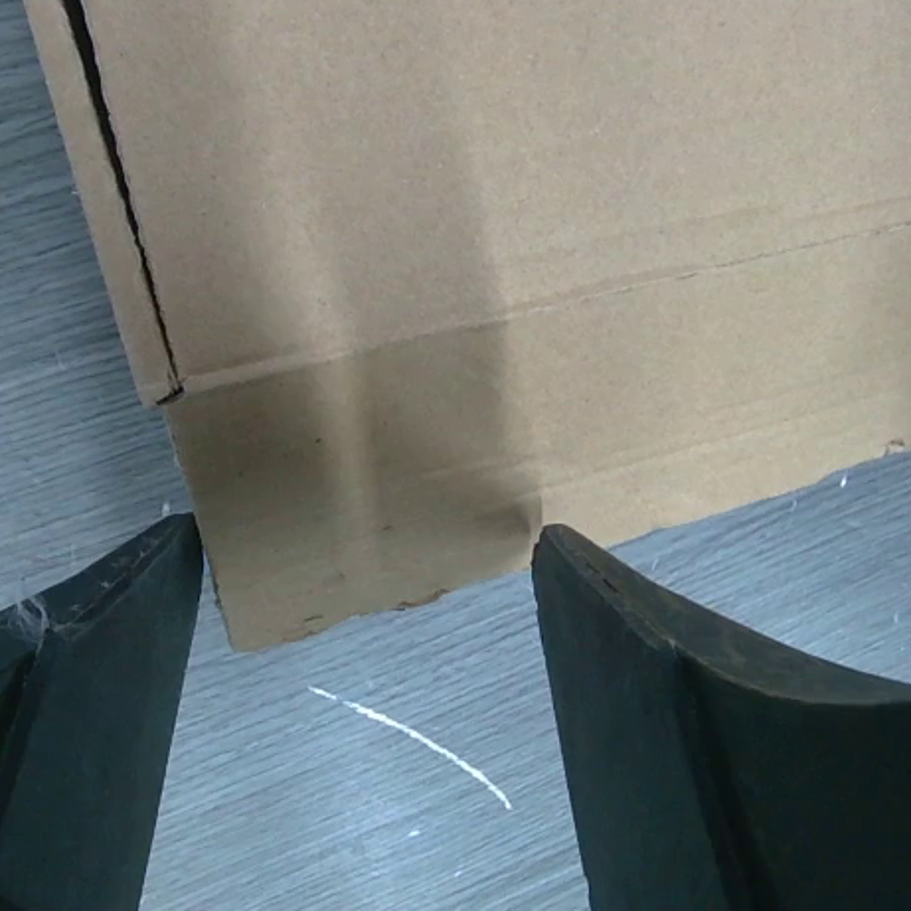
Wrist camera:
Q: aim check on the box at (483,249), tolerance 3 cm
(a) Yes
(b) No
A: b
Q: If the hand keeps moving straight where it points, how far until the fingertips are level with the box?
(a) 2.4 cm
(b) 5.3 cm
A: a
